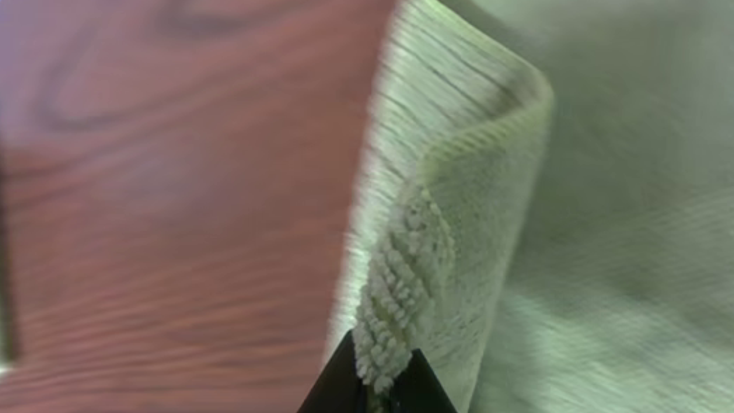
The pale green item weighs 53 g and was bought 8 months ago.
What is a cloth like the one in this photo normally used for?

It is normally used for wiping, drying or cleaning things.

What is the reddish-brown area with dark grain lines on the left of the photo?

It is a surface with a wood-grain look, like a tabletop.

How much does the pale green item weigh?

53 g

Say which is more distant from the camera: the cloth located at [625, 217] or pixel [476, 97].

Pixel [476, 97]

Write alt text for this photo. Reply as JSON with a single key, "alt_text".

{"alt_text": "Close-up of a pale green cloth with a raised fold, lying on a reddish-brown wood-grain surface, with dark gripper tips at the bottom edge."}

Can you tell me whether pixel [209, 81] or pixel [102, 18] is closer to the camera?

Pixel [209, 81]

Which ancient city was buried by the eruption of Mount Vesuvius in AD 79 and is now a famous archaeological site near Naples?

Pompeii was buried by the eruption of Mount Vesuvius in AD 79.

